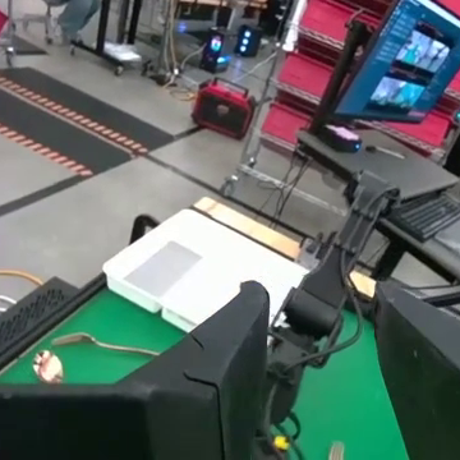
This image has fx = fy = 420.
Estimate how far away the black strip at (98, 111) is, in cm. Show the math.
Physical size ≈ 144.8 cm
Opposite edges: (11, 69), (165, 144)
Apparent size = √((165 - 11)² + (144 - 69)²) = 171 px
Depth = focal length · physical size / apparent size = 420 · 144.8 / 171 = 355.6 cm
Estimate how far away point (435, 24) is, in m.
1.289
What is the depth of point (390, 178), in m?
1.375
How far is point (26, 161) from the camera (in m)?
2.448
